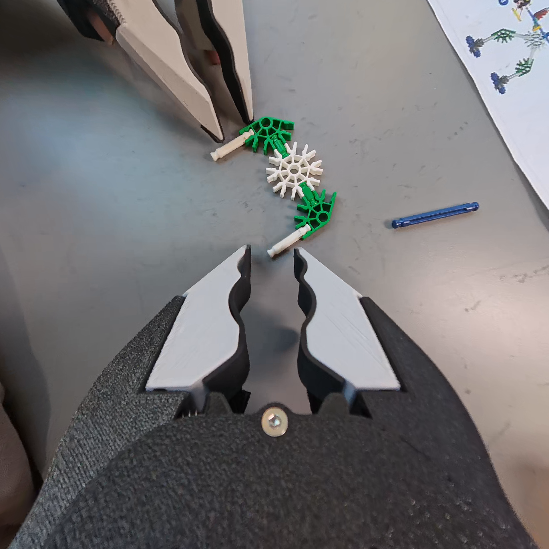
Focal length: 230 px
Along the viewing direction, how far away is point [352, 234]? 15.9 centimeters.
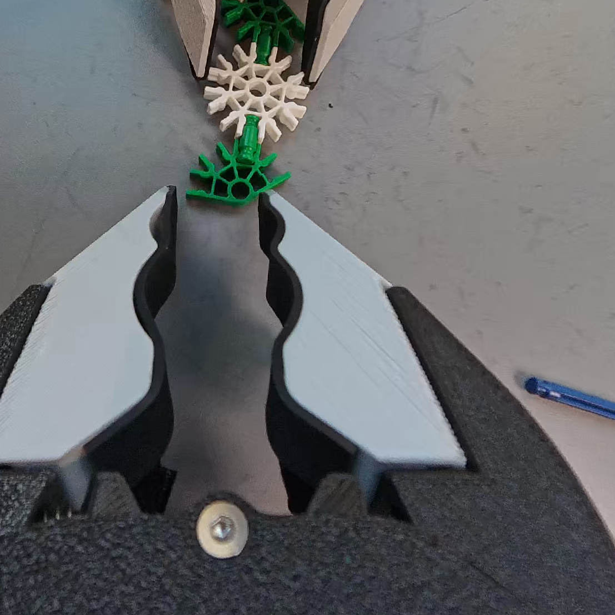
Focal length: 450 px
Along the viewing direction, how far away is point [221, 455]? 15.5 centimeters.
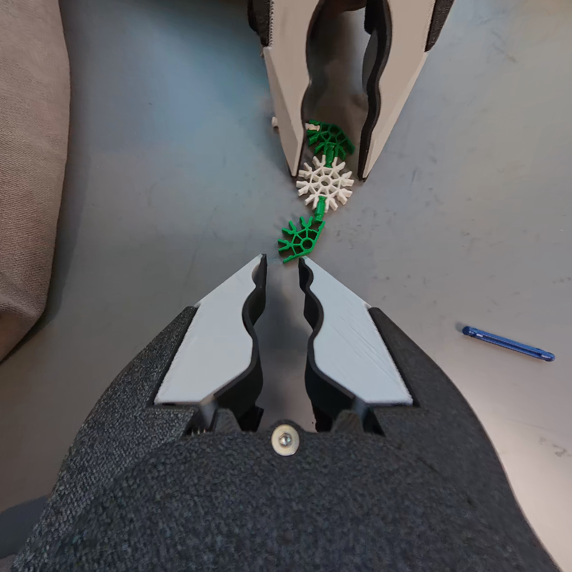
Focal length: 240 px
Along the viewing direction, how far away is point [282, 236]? 16.3 centimeters.
